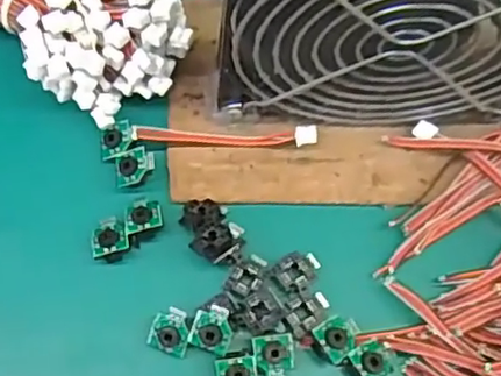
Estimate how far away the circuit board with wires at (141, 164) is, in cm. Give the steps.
Edges: (101, 136), (317, 141)
Physical span ≈ 8.9 cm
Apparent span = √((317 − 101)² + (141 − 136)²) = 216 px
Focal length ≈ 700 px
Depth = focal length × physical span ÷ apparent span = 700 × 8.9 ÷ 216 = 28.8 cm
